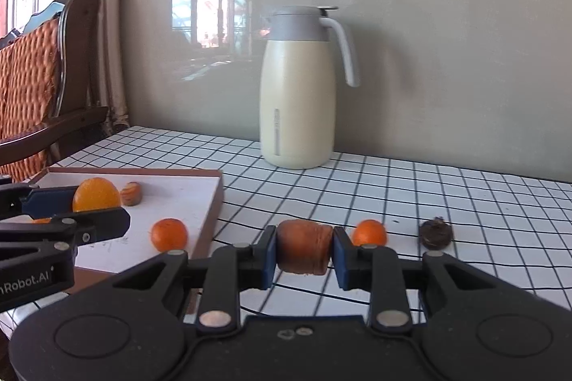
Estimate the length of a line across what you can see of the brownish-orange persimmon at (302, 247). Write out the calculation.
Physical size ≈ 2.5 cm
Endpoints: (300, 274), (306, 220)
Size in the image = √((306 - 300)² + (274 - 220)²) = 54 px
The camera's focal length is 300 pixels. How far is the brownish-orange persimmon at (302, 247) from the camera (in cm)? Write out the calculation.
Distance from the camera = focal length × physical size / size in the image = 300 × 2.5 / 54 = 13.9 cm
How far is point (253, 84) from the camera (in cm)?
65.0
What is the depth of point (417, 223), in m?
0.381
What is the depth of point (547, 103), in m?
0.468
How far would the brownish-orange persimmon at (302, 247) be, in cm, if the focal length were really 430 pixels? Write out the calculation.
Distance from the camera = focal length × physical size / size in the image = 430 × 2.5 / 54 = 19.9 cm
